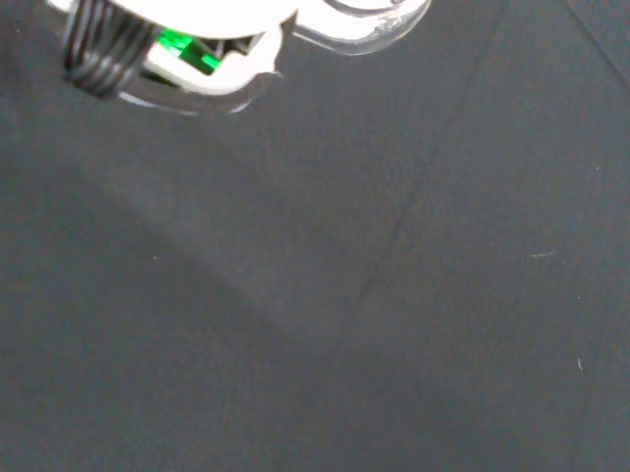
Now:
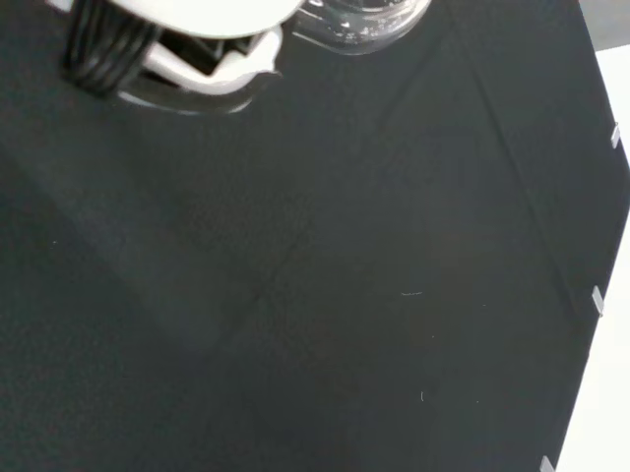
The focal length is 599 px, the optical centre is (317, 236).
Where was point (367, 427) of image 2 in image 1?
[521, 405]
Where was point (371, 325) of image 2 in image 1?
[503, 295]
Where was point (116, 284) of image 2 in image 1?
[223, 290]
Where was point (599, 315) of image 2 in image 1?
out of view
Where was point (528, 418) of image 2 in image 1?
out of view
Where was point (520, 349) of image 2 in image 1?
out of view
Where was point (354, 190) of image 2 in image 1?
[454, 154]
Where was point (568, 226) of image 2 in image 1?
out of view
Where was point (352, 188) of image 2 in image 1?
[452, 152]
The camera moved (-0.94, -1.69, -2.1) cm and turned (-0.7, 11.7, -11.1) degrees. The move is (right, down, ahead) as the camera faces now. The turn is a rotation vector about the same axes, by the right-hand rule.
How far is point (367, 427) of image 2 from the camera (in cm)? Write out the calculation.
Match in image 1: (521, 405)
Lens distortion: small
Corrected for the turn = (521, 405) rotated by (0.7, -11.7, 11.1) degrees = (359, 413)
Disparity in y = 413 - 427 = -14 px
Pixels from centre = 413 - 236 = 177 px
Depth = (focal length * move down - pixels from centre * move ahead) / disparity = (599 * (-1.69) - 177 * (-2.1)) / (-14) = (-1012.31 - (-371.7)) / (-14) = -640.61 / (-14) = 45.8 cm
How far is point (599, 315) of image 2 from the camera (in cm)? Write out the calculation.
Match in image 1: out of view, so can't triangulate
Depth by eye ≈ 77.9 cm
